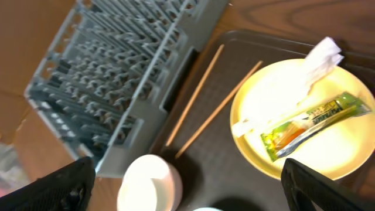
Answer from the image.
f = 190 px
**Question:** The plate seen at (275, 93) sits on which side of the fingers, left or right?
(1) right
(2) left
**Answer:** (1)

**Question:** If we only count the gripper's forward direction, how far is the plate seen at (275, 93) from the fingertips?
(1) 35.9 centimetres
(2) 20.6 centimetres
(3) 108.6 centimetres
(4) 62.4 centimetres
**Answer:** (2)

